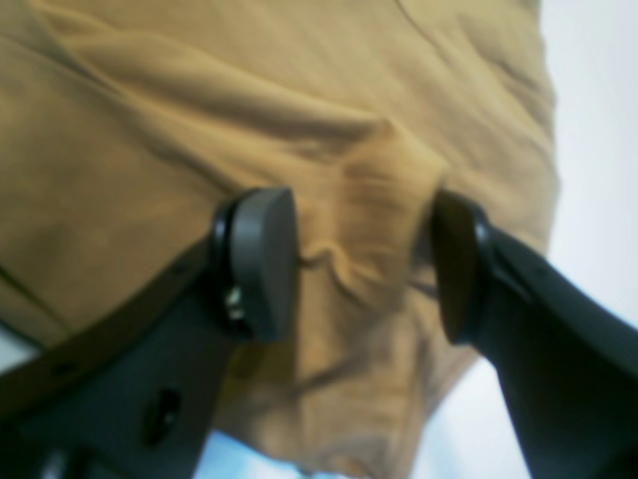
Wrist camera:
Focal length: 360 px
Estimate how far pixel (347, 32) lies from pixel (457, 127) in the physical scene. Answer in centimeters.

About 6.0cm

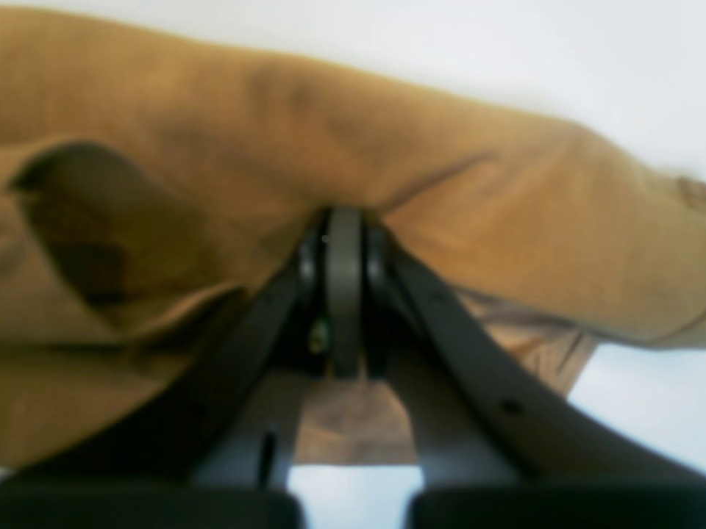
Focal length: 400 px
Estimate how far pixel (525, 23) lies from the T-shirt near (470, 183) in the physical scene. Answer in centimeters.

About 5.3cm

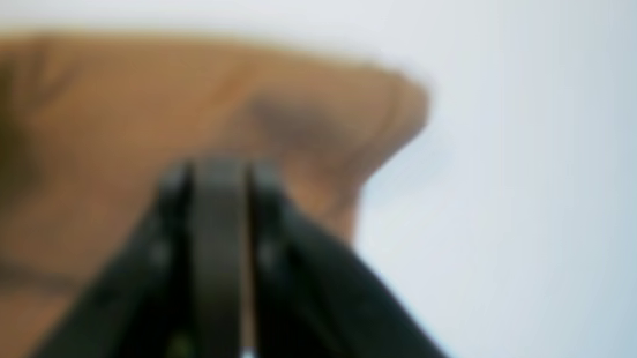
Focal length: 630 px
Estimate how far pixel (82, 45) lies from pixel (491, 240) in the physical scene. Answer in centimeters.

About 20.6cm

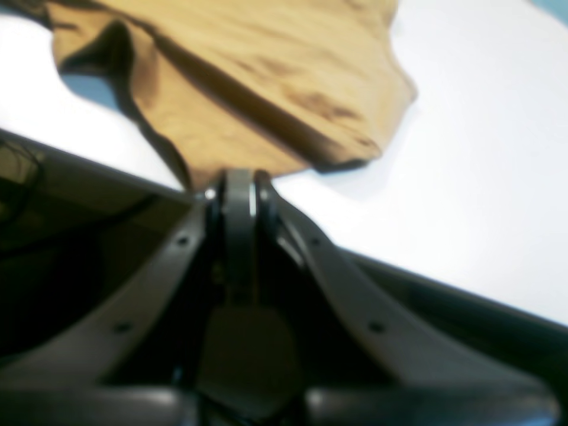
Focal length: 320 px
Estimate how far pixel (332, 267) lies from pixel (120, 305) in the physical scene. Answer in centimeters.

About 4.6cm

